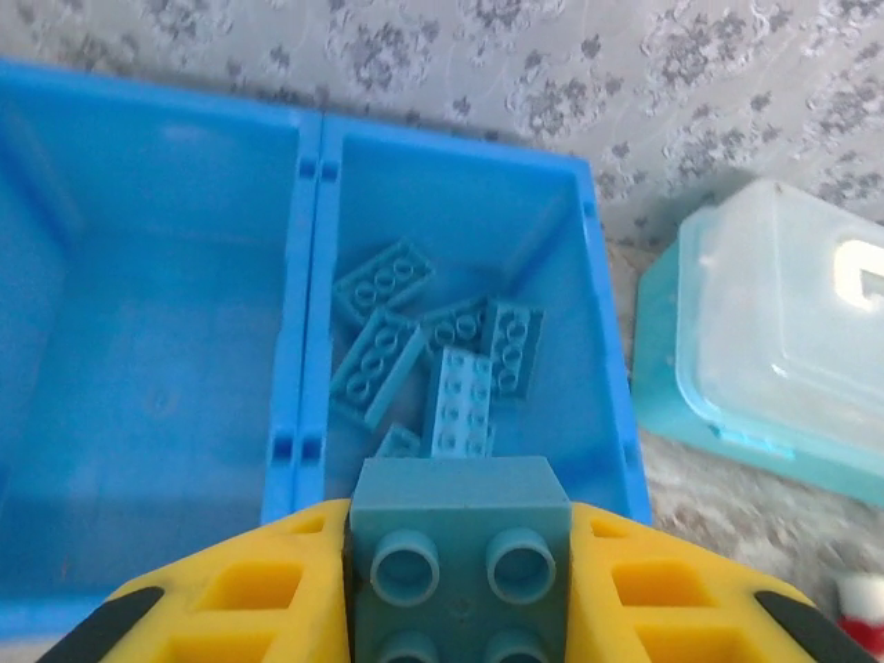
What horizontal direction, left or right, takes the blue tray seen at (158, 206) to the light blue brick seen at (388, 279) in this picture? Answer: Right.
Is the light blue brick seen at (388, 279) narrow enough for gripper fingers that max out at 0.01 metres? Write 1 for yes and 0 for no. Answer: 0
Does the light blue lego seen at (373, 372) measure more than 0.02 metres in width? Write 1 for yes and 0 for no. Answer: 1
